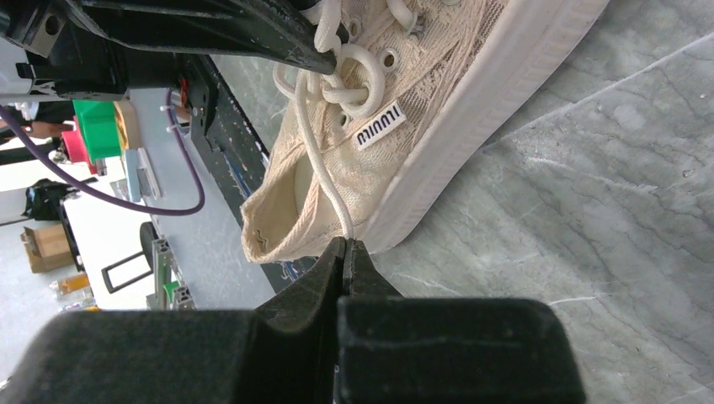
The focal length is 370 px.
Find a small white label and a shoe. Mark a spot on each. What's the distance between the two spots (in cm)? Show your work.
Small white label: pixel (390, 118), depth ≈ 13.4 cm
Shoe: pixel (447, 61), depth ≈ 12.1 cm
Offset in the image plane ≈ 2.4 cm
Depth offset = 13.4 − 12.1 = 1.3 cm
Distance = √(offset in the image plane² + depth offset²) = √(2.4² + 1.3²) = 2.7 cm
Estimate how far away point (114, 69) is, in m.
0.374
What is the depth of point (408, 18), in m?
0.122
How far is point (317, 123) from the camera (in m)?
0.154
